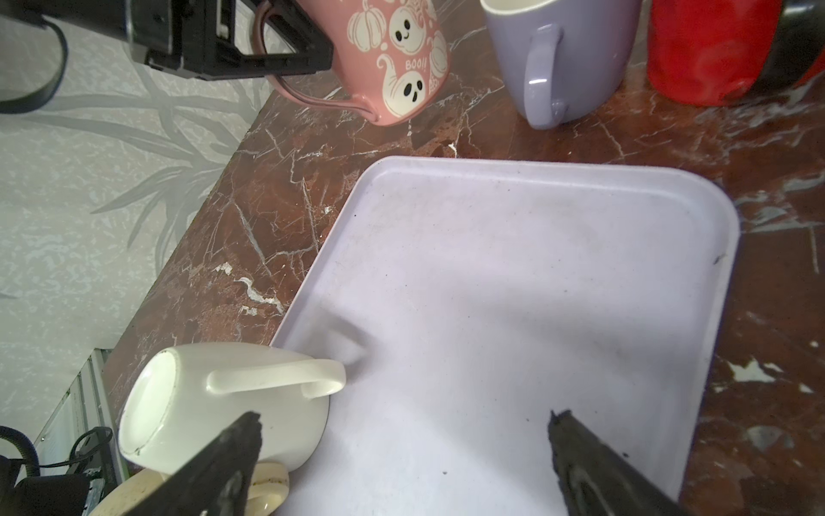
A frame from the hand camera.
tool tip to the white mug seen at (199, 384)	0.13m.
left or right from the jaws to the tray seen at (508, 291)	Right.
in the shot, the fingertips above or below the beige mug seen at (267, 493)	Above.
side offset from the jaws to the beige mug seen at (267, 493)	Left: 0.08m.
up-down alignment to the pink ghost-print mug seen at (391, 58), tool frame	Up: 0.11m.
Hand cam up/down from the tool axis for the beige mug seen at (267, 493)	Down.
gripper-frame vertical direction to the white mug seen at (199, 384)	Down.
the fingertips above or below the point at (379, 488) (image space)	Above.
